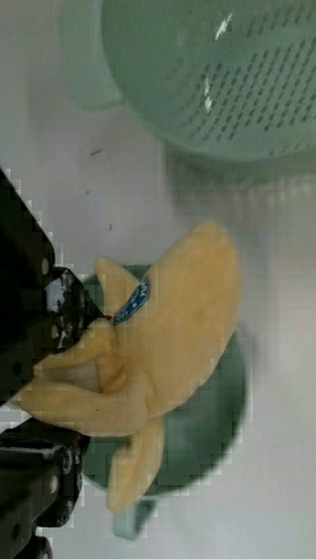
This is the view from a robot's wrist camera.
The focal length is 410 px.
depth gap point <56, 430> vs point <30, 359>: 5.1 centimeters
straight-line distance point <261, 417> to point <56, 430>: 17.5 centimeters
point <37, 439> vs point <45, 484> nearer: Point <45, 484>
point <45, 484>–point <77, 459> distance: 2.6 centimeters
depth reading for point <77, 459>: 13.8 centimeters
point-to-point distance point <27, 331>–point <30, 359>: 0.6 centimeters
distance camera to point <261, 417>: 27.7 centimeters
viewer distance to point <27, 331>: 9.2 centimeters
